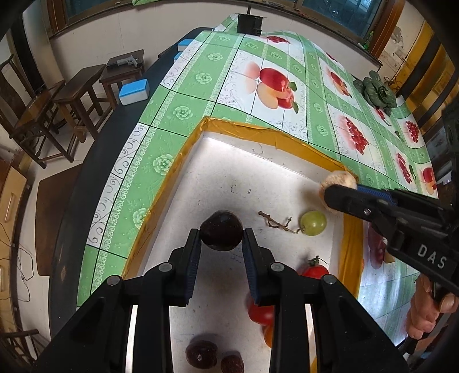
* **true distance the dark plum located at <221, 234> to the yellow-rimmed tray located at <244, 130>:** 103 millimetres
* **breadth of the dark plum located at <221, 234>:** 29 millimetres
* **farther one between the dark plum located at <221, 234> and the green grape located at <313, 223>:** the green grape
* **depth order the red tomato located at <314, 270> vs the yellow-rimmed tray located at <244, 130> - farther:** the yellow-rimmed tray
